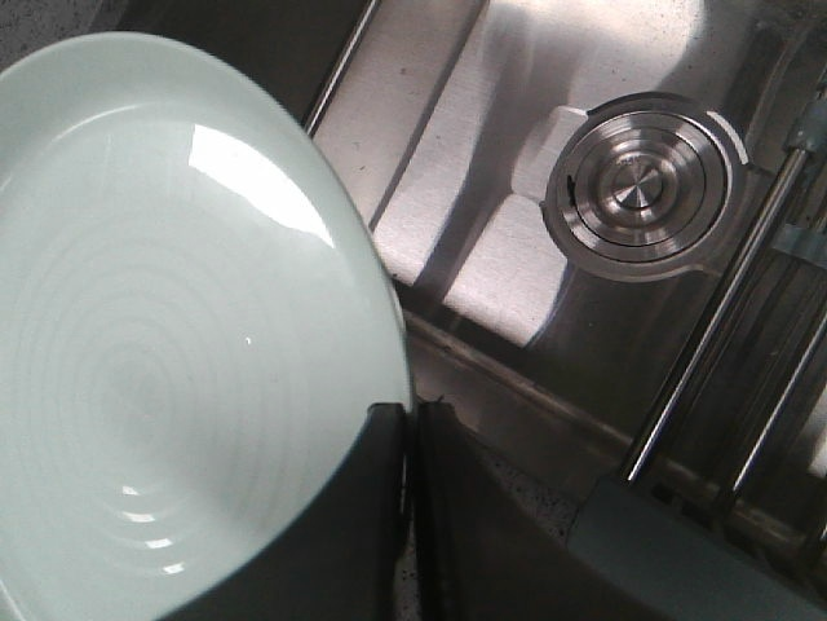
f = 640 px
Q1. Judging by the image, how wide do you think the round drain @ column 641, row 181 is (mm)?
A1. The width across the round drain @ column 641, row 181 works out to 113 mm.

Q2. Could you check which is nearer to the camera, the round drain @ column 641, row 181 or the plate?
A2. The round drain @ column 641, row 181 and the plate differ in depth, and the closer of them is the plate.

